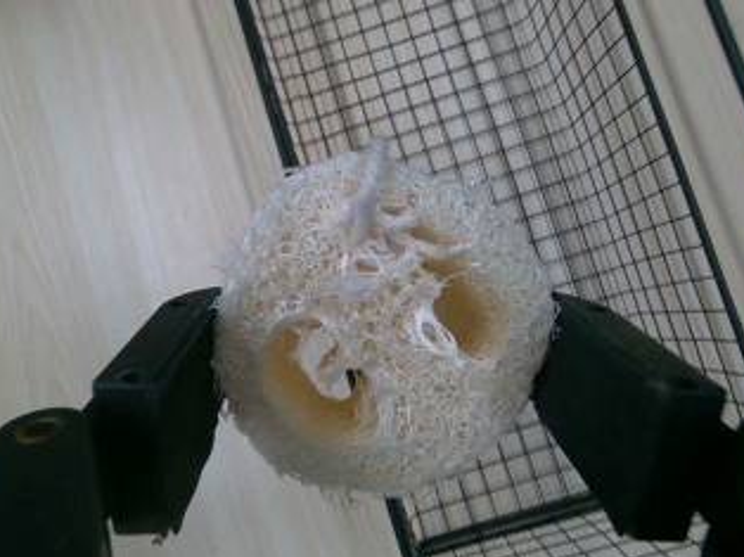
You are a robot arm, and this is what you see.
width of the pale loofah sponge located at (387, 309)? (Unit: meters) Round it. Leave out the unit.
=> 0.05
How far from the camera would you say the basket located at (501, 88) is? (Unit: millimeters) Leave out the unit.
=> 280
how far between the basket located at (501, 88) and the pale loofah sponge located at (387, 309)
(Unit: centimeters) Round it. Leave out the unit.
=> 25
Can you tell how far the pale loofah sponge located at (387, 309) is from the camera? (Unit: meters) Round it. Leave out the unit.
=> 0.08
